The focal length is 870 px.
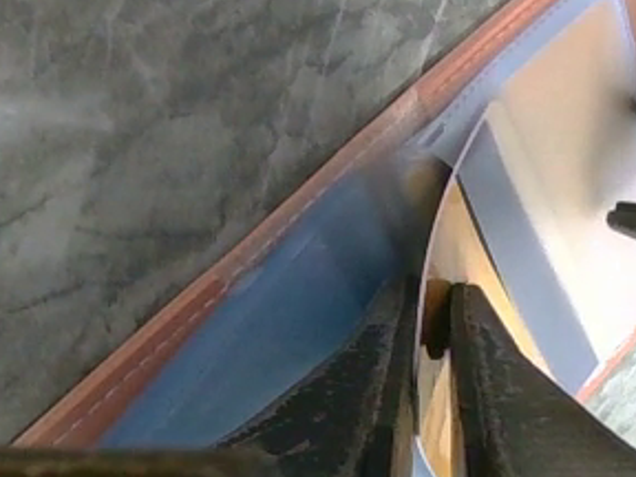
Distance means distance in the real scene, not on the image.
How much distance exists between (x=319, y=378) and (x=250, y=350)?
43 millimetres

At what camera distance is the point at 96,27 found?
0.360ft

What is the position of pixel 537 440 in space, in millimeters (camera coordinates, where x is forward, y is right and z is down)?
(82, 21, 19)

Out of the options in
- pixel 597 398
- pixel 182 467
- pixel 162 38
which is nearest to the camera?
pixel 182 467

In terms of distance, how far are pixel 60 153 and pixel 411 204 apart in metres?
0.061

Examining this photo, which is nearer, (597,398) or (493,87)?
(493,87)

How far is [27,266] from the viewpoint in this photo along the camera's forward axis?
0.386 ft

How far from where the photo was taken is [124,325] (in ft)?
0.425

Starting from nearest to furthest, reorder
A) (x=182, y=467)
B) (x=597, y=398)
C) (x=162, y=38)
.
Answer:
(x=182, y=467)
(x=162, y=38)
(x=597, y=398)

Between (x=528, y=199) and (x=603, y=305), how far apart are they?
0.153 ft

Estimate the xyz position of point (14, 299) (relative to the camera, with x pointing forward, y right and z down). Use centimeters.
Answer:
(11.9, -3.9, 0.8)

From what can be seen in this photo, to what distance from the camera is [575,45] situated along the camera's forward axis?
159mm

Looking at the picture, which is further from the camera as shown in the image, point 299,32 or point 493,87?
point 493,87

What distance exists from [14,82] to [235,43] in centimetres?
2.9

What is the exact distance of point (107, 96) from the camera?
4.50 inches

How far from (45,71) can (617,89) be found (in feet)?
0.371

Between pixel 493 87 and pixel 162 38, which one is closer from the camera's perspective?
pixel 162 38

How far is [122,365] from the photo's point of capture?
0.429 feet

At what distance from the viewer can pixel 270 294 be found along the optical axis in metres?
0.141

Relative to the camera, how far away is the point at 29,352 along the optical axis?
0.404ft

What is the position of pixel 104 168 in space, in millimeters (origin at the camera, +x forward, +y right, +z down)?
(118, -28, -9)

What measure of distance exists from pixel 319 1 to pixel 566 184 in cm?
7.3

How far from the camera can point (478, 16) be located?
0.144m
